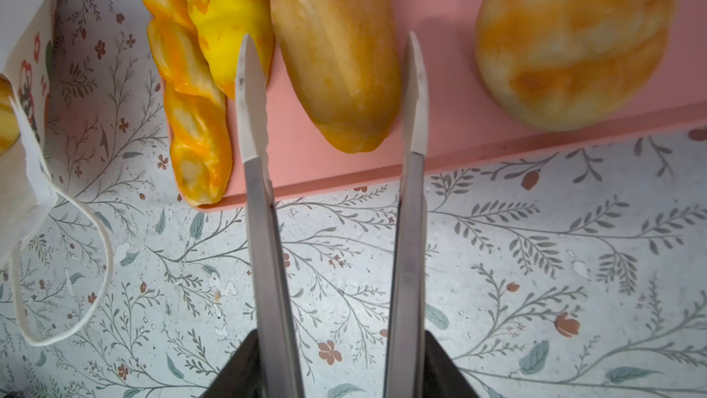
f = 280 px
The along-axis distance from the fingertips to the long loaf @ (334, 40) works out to 0.095 m.
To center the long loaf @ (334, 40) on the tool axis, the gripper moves 0.002 m to the left and 0.085 m up.
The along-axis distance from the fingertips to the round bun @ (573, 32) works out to 0.066 m.
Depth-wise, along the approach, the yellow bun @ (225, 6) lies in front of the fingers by 0.152 m.
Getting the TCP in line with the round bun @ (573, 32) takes 0.096 m to the right and 0.088 m up.
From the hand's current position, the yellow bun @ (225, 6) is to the left.
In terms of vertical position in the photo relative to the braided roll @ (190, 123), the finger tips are further down.
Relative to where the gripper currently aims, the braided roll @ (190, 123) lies 0.110 m to the left and 0.032 m up.
